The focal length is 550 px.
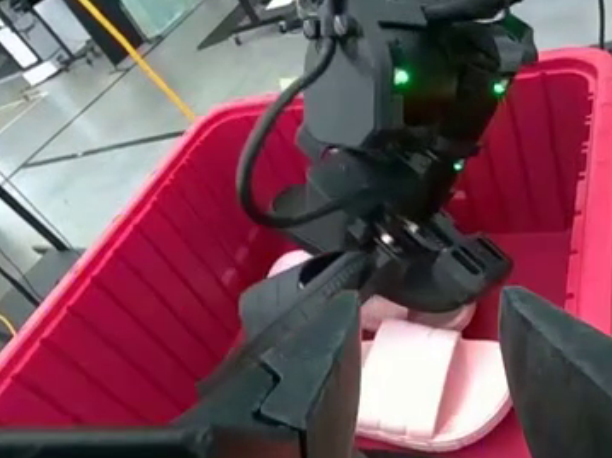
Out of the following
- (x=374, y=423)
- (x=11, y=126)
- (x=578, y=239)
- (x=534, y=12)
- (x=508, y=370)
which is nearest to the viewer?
(x=508, y=370)

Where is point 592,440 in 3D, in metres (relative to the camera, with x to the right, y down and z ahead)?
(0.036, 0.027, 0.066)

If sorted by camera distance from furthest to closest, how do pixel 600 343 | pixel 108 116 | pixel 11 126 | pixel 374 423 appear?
1. pixel 11 126
2. pixel 108 116
3. pixel 374 423
4. pixel 600 343

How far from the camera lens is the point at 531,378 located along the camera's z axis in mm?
85

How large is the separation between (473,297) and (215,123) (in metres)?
0.388

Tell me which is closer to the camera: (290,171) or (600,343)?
(600,343)

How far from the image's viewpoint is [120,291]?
0.530 meters

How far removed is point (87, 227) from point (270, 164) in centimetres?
299.0

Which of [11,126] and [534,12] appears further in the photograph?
[11,126]

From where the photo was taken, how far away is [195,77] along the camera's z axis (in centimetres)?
457.3

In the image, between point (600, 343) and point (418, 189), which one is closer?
point (600, 343)

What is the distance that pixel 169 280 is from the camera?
0.577 meters

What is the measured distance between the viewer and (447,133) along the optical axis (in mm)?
325

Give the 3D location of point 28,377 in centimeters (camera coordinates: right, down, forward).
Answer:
(-21.4, 11.5, 46.1)

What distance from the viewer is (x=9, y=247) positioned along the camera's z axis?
3.462 m

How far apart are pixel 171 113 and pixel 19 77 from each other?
2.972 m

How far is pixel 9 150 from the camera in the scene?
5361 mm

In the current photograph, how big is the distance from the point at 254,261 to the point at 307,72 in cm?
42.0

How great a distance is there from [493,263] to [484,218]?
0.246m

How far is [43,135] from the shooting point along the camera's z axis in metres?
5.239

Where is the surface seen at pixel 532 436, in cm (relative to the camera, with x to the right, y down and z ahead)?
(3.7, 3.4, 8.6)

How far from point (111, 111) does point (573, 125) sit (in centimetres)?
496.7

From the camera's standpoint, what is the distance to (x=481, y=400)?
435 mm
